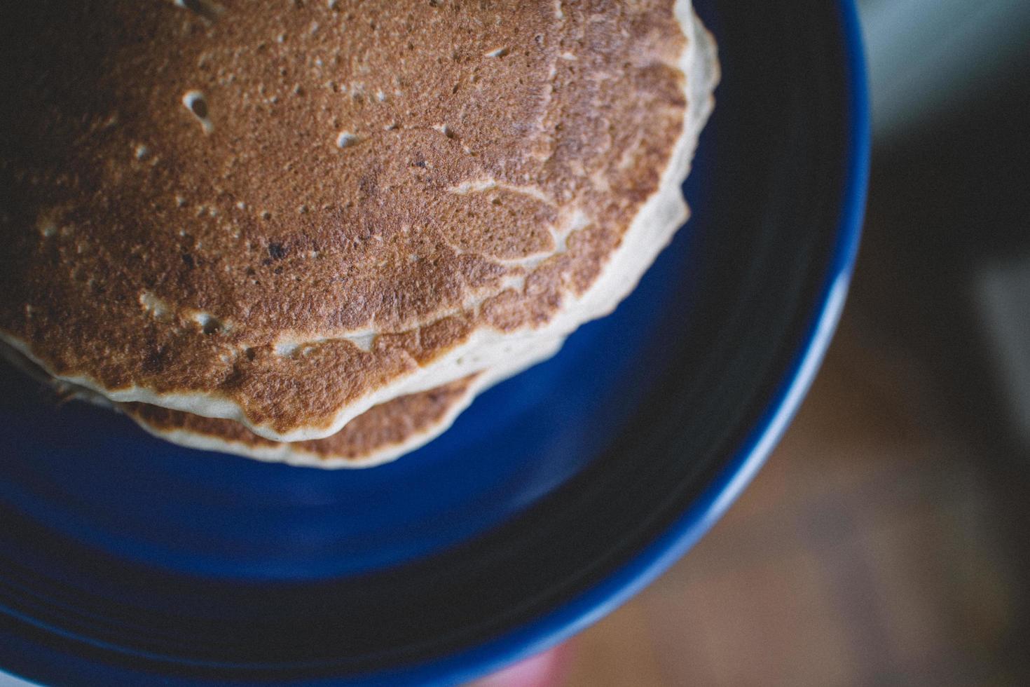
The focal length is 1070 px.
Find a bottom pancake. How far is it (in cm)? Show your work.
Pixel: (355, 434)
Opposite edges: (136, 423), (559, 345)
Apparent size = sqrt((559 - 136)**2 + (423 - 345)**2) = 430 px
Actual size ~ 7.3 cm
Distance from the camera = focal length * actual size / apparent size = 1070 * 7.3 / 430 = 18.2 cm
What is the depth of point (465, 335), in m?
0.16
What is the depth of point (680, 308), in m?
0.19
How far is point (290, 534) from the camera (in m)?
0.18
